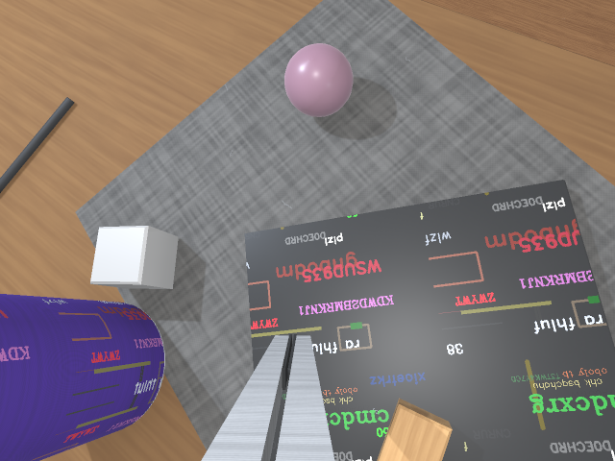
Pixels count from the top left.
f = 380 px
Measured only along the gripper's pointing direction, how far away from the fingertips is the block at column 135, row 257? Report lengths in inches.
2.4

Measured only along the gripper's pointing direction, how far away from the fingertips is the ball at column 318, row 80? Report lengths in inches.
2.6

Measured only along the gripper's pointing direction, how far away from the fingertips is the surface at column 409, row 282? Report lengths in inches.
1.9

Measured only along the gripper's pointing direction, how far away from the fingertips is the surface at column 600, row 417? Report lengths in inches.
0.6

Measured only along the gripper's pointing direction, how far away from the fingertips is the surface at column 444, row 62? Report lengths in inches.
3.7

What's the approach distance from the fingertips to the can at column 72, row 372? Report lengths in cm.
0.6

